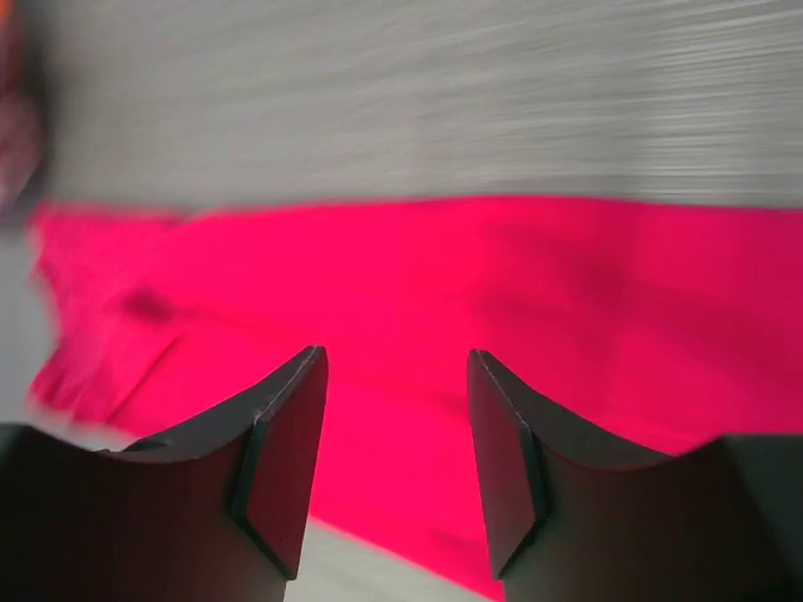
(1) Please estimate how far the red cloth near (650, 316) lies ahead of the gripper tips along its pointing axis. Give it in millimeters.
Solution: 39
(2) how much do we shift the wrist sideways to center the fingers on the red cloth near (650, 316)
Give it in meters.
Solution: right by 0.102
